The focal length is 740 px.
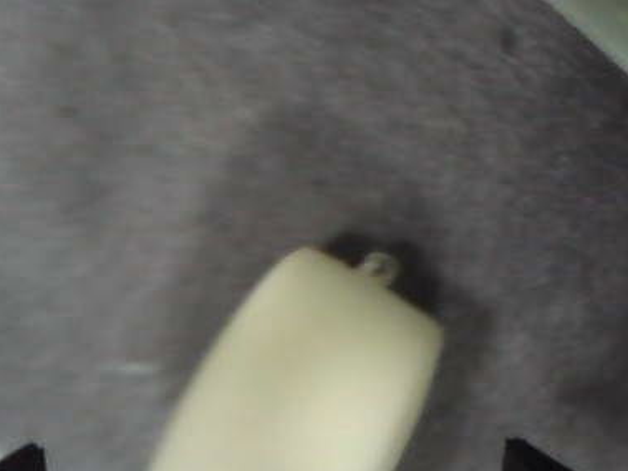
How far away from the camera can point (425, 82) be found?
0.472 feet

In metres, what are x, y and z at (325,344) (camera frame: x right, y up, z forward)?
(0.002, -0.017, 0.118)

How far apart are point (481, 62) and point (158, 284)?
0.259ft

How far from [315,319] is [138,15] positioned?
78 mm

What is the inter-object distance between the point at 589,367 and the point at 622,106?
4.7 cm

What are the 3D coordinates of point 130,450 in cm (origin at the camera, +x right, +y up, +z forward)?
(-4.2, -4.9, 16.4)

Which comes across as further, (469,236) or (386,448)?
(469,236)

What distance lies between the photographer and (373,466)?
11.2 centimetres

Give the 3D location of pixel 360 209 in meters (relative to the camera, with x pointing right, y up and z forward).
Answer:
(0.009, 0.005, 0.148)

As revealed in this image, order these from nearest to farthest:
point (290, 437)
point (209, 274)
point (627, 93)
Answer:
point (290, 437)
point (627, 93)
point (209, 274)

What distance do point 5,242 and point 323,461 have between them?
0.098 meters

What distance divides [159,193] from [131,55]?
29 millimetres

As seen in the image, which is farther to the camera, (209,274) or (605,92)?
(209,274)

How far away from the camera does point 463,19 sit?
0.465ft

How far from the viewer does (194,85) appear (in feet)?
0.508

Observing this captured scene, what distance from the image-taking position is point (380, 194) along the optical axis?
0.147 meters

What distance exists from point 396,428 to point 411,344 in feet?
0.049

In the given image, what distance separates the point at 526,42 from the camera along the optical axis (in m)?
0.139

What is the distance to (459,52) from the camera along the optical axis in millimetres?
142

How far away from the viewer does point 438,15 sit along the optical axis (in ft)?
0.468

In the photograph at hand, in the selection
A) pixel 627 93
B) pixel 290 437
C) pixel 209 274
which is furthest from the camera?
pixel 209 274

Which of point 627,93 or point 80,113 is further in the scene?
point 80,113

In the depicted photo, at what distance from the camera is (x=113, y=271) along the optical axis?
0.162 m
